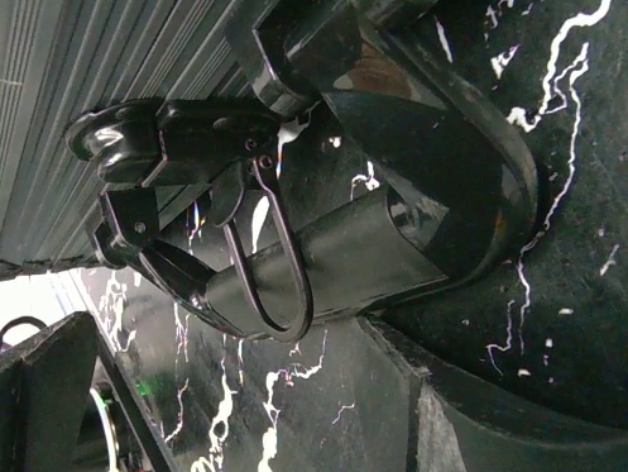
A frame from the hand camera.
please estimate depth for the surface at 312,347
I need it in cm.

Roughly 17.6 centimetres.

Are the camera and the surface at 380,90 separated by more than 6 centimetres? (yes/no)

Yes

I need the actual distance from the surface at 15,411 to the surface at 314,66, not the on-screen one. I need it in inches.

Around 3.1 inches, point to point.

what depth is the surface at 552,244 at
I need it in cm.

It's about 11.1 centimetres away.

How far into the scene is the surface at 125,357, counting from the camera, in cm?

That's 33.9 centimetres.

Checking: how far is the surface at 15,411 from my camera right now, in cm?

9.1 centimetres from the camera.

